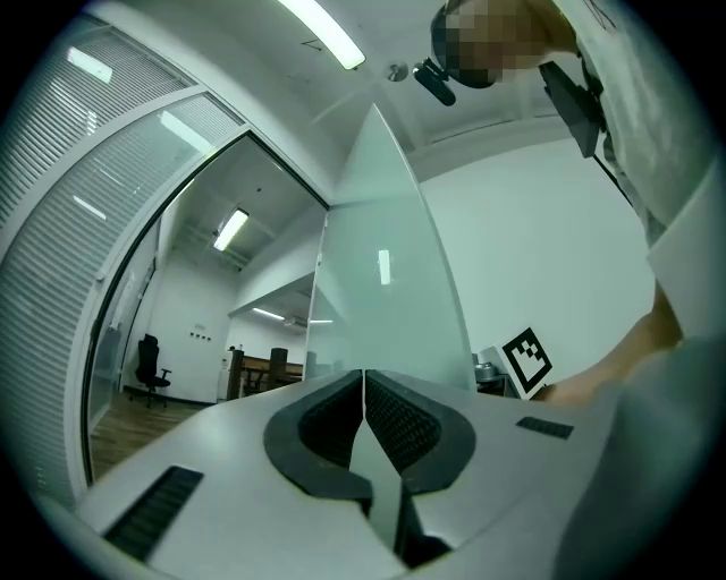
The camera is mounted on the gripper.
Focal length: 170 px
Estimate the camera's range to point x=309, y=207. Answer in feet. 10.0 feet
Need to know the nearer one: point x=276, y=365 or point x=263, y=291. point x=276, y=365
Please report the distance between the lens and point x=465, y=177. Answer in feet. 3.8 feet
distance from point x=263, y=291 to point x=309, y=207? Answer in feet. 5.8 feet
